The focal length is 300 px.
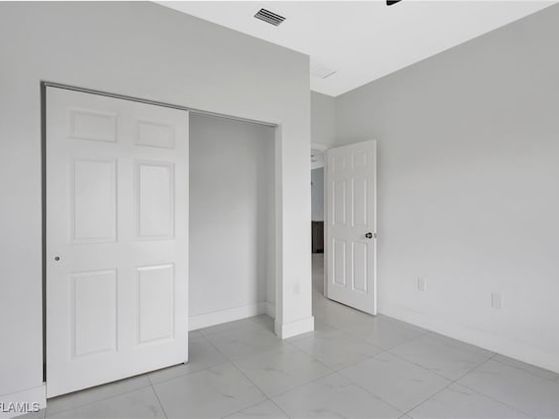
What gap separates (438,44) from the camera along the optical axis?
292 centimetres

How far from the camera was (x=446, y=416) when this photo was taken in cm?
181

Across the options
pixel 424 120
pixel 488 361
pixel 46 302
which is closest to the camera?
pixel 46 302

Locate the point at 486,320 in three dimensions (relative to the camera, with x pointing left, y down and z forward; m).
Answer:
(-1.89, 1.01, 2.72)

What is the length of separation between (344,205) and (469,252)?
153 centimetres

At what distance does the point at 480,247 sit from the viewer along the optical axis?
2769 millimetres

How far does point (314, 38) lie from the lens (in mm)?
2860

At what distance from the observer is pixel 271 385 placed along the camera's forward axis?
85.4 inches

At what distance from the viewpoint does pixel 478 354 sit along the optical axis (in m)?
2.61

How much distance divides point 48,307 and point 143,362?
2.51 feet

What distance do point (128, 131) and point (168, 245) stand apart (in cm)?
91

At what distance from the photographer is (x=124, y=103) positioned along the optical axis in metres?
2.24

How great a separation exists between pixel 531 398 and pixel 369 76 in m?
3.37

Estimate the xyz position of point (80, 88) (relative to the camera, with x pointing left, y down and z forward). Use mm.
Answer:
(1352, -826, 2091)

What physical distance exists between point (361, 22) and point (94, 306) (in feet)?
10.0

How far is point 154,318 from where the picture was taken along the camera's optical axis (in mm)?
2369

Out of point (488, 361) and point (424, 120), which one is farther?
point (424, 120)

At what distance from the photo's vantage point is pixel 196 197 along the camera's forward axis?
327 cm

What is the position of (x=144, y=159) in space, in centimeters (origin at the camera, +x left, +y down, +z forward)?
(103, -38, 233)

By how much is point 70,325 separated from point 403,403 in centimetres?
226

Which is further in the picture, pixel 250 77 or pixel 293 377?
pixel 250 77

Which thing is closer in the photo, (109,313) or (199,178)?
(109,313)

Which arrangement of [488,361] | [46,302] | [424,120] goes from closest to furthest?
[46,302] → [488,361] → [424,120]
